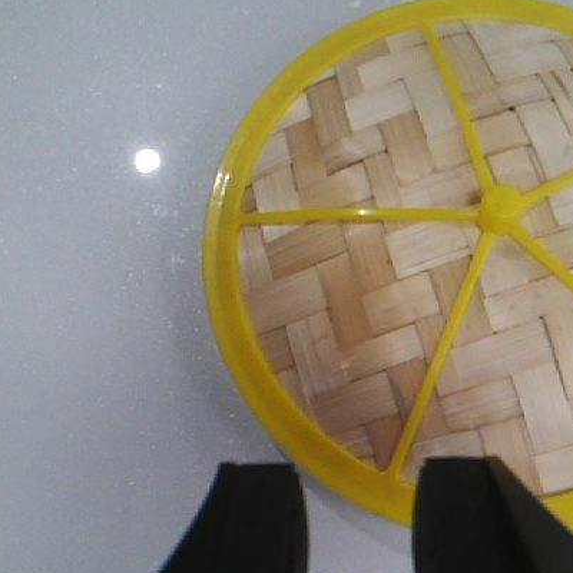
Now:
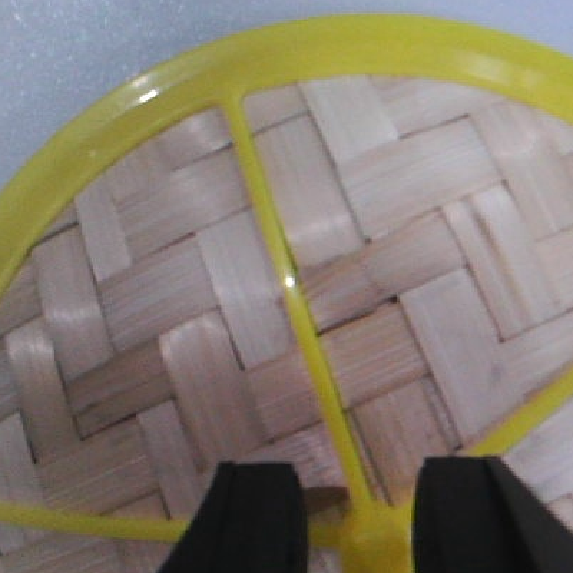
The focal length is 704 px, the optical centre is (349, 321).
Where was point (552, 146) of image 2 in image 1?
out of view
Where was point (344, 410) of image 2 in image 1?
[482, 157]
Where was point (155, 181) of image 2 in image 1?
[383, 56]
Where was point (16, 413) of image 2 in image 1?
[291, 161]
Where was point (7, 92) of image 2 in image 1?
[291, 31]
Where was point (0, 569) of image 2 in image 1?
[267, 244]
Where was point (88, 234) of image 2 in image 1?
[343, 78]
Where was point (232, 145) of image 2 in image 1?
[427, 42]
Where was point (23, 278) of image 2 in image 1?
[303, 99]
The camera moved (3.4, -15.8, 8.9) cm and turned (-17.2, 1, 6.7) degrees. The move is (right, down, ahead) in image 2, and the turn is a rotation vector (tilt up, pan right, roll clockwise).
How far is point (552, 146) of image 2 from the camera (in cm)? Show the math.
Match in image 1: out of view, so can't triangulate
Estimated depth ≈ 15.4 cm
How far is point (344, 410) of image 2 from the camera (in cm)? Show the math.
Match in image 1: (482, 157)
Lens distortion: small
Corrected for the turn = (482, 157) rotated by (17.2, -1, -6.7) degrees = (450, -106)
Parallax in y = -106 - 410 = -516 px
Pixels from centre = -106 - 321 = -427 px
Depth = (focal length × move down - pixels from centre × move ahead) / parallax = (704 × (-15.8) - (-427) × 8.9) / (-516) = (-11123.2 - (-3800.3)) / (-516) = -7322.9 / (-516) = 14.2 cm
